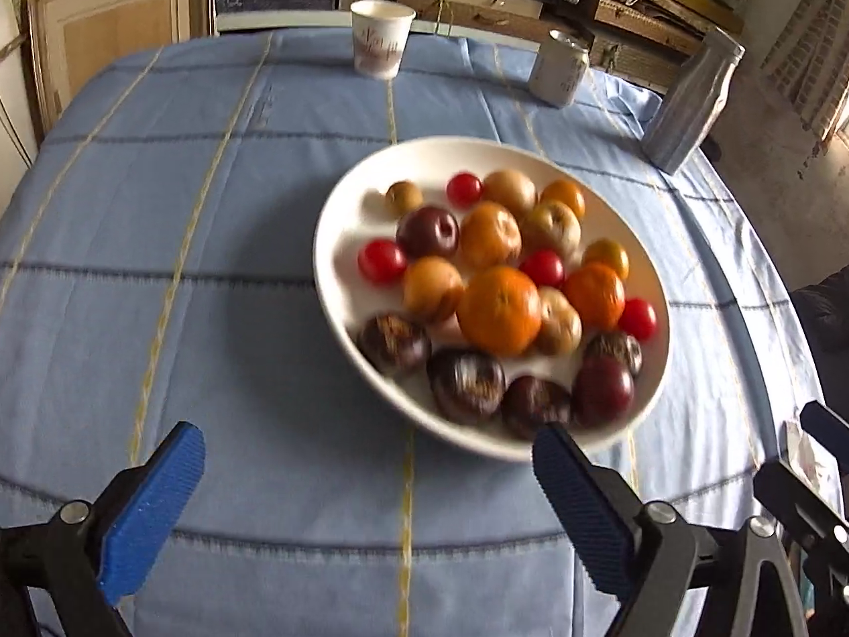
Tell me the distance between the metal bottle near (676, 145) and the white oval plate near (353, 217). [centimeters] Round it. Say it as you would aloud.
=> Forty-three centimetres.
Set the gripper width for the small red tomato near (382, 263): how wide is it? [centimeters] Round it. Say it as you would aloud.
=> Three centimetres.
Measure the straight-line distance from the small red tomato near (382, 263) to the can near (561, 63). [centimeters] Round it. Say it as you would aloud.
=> Thirty-eight centimetres.
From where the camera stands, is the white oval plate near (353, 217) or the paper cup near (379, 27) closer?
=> The white oval plate.
